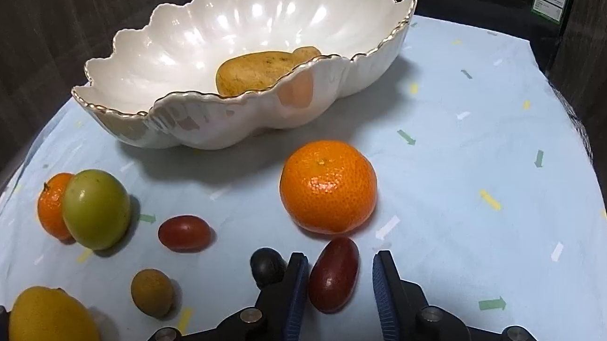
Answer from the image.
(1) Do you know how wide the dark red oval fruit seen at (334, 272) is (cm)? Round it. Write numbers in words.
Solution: Two centimetres
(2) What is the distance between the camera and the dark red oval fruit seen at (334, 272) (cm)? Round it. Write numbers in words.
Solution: Eleven centimetres
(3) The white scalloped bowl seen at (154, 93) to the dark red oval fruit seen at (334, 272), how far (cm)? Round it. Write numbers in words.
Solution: Twenty-three centimetres
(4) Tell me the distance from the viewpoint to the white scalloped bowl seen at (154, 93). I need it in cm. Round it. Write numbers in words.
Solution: Twenty-one centimetres
